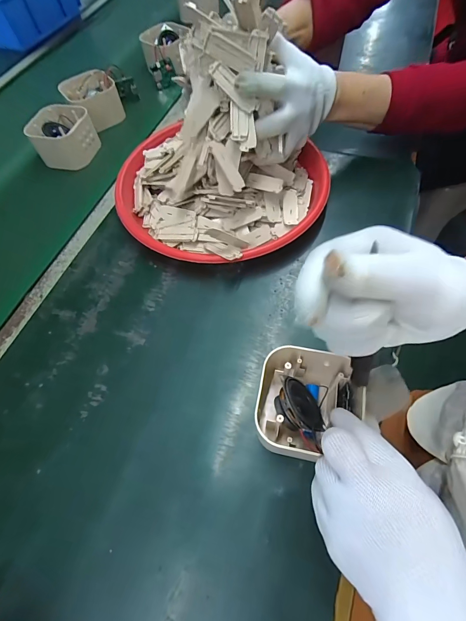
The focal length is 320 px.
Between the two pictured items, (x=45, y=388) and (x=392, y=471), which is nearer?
(x=392, y=471)

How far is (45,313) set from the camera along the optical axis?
396 mm

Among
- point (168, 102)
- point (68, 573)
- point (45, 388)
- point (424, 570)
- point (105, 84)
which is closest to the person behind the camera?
point (424, 570)

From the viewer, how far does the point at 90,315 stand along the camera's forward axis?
389mm

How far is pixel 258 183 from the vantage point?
406 mm

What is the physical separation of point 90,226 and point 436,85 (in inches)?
19.76

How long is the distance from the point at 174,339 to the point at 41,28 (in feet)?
2.899

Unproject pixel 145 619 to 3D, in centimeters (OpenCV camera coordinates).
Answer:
(-6.9, 24.3, 25.3)

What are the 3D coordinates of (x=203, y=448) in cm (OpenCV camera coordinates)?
(-2.9, 13.5, 31.3)

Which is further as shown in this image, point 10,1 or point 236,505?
point 10,1

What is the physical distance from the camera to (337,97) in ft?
1.306

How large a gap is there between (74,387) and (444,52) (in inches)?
38.66

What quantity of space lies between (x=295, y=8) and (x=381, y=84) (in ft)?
0.542

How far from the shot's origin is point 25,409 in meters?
0.340

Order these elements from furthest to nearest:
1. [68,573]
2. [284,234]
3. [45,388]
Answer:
[284,234]
[45,388]
[68,573]

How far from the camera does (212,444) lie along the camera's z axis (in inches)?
12.34

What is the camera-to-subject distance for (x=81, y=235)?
0.459 metres

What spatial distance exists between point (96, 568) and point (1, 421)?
0.573 feet

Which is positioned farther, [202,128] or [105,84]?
[105,84]

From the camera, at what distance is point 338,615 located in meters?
0.250

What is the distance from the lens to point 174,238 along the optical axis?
41.1 cm

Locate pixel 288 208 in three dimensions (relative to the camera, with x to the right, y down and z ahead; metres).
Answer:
(0.073, -0.134, 0.421)

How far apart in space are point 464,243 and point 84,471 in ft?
4.167
